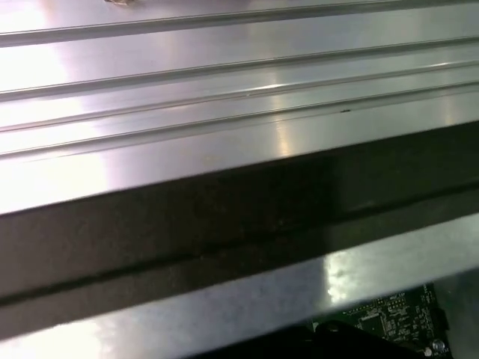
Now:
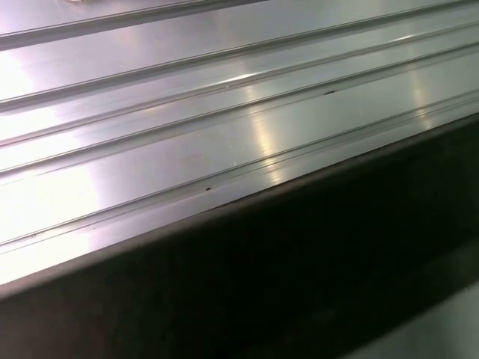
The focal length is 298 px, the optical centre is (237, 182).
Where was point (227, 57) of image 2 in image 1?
[251, 67]
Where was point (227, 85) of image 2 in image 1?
[248, 94]
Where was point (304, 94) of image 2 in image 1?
[320, 110]
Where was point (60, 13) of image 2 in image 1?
[107, 14]
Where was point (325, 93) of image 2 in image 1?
[341, 111]
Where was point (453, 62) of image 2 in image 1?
out of view
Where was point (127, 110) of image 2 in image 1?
[154, 106]
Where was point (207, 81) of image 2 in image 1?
[230, 88]
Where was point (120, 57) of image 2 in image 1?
[154, 58]
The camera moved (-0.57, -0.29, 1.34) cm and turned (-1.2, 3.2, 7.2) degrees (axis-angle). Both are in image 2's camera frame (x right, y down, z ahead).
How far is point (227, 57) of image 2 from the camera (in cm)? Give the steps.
Same point in image 1: (251, 67)
Lens distortion: small
With the camera's turn undone = (251, 67) rotated by (1.2, -3.2, -7.2) degrees = (219, 60)
Shift in x = 219 - 227 = -8 px, too small to triangulate
Depth by eye: about 20.7 cm
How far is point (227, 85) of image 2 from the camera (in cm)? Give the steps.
Same point in image 1: (248, 94)
Lens distortion: small
With the camera's turn undone = (248, 94) rotated by (1.2, -3.2, -7.2) degrees = (220, 87)
Shift in x = 220 - 227 = -7 px, too small to triangulate
Depth by eye: about 20.5 cm
